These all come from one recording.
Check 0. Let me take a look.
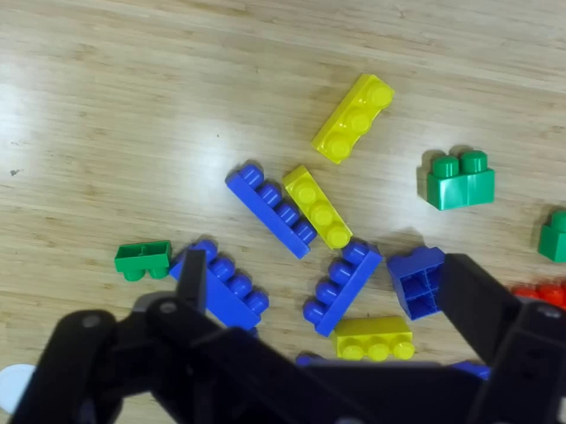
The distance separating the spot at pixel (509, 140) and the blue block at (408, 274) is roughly 19.8 cm.
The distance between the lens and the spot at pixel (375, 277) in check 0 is 57.8 cm.
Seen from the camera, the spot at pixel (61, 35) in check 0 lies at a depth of 44.0 cm.
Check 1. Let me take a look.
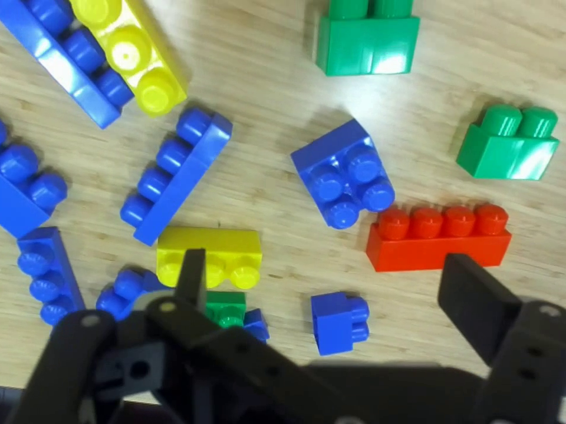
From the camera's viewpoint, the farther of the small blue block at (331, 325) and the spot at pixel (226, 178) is the small blue block at (331, 325).
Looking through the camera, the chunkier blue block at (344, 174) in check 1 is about 35.5 cm away.
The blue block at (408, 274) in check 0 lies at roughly 51.4 cm from the camera.
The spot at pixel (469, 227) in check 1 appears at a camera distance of 42.7 cm.
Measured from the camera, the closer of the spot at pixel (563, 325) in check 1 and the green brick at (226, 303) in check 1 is the spot at pixel (563, 325) in check 1.
